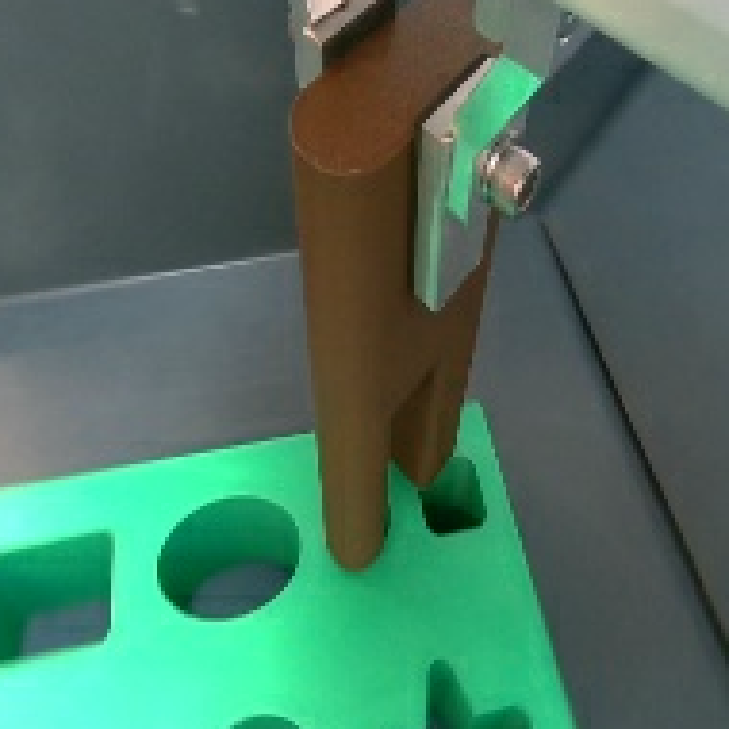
**Question:** Distance from the point at (527,235) to the point at (423,132) in millimeters?
**Answer:** The distance is about 307 mm.

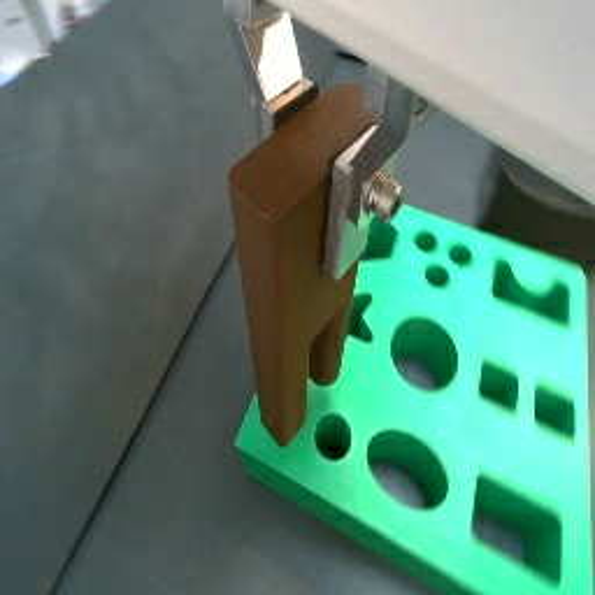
**Question:** Distance from the point at (426,524) to the point at (231,507) in millimeters?
**Answer:** The distance is about 150 mm.

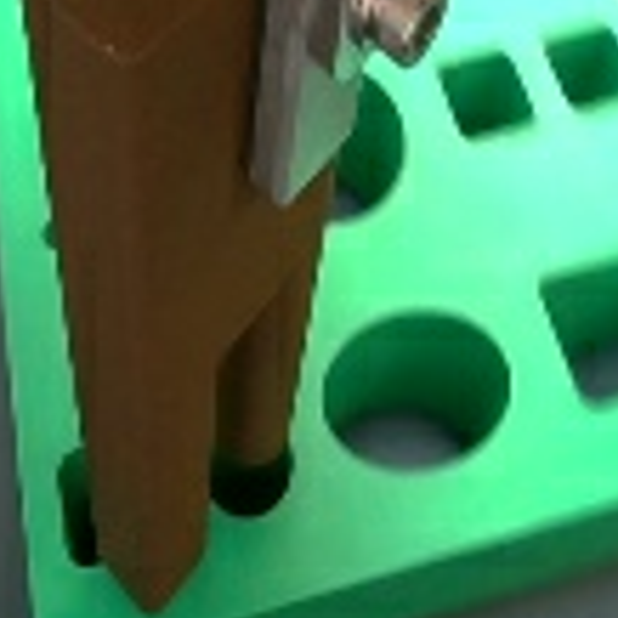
**Question:** Distance from the point at (314,184) to the point at (269,564) in millimeters?
**Answer:** The distance is about 101 mm.

